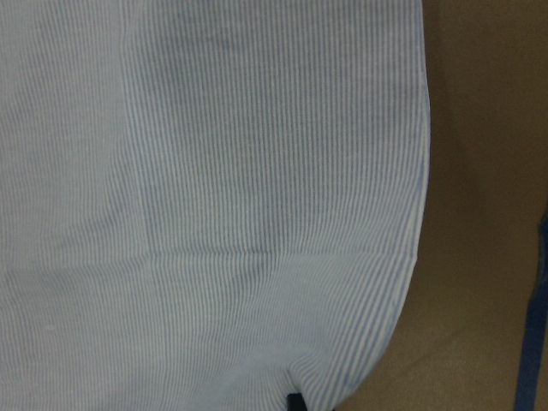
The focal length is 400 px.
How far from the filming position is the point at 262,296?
0.701ft

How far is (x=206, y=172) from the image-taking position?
0.22m

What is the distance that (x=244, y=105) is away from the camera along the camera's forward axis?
0.21m

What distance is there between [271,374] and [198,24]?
174 millimetres

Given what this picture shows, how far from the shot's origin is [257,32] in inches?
7.95

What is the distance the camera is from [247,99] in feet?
0.69

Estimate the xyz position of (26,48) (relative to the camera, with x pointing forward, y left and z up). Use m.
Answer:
(0.222, 0.141, 0.088)

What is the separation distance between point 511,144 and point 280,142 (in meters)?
0.11

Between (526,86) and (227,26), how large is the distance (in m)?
0.15

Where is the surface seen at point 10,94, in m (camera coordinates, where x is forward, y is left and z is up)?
(0.228, 0.153, 0.063)

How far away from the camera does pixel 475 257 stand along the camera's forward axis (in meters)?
0.20

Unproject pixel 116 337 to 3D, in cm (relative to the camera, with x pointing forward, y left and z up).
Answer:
(24.1, 9.7, -8.2)

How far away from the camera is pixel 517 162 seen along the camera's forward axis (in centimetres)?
19.1

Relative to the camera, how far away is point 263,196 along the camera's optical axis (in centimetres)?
21.6

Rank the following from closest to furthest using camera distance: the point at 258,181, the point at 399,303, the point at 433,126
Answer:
the point at 399,303, the point at 433,126, the point at 258,181

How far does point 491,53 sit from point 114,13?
190 mm

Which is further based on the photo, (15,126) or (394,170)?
(15,126)

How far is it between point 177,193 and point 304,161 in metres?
0.07

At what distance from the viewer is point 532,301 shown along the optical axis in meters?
0.20

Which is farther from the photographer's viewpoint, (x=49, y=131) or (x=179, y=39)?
(x=49, y=131)

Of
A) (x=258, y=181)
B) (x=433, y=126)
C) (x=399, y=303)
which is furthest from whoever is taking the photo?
(x=258, y=181)

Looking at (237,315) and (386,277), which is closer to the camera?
(386,277)

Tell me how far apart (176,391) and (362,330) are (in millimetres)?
130
